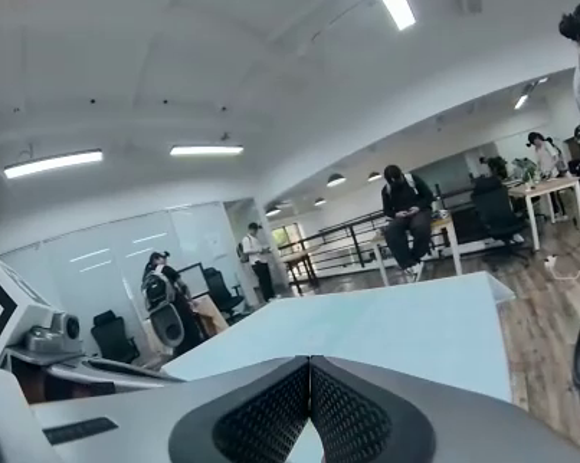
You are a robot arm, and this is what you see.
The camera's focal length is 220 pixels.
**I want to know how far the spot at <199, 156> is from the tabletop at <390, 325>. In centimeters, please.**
My estimate is 462.7 cm.

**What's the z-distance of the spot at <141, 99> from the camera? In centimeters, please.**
Looks like 257.8 cm.

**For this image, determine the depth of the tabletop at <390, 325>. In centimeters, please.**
Its depth is about 57.8 cm.

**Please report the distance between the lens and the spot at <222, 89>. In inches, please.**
Close to 120.3 in.

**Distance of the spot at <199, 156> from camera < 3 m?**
No.

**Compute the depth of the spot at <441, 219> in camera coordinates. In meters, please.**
It's 1.988 m away.

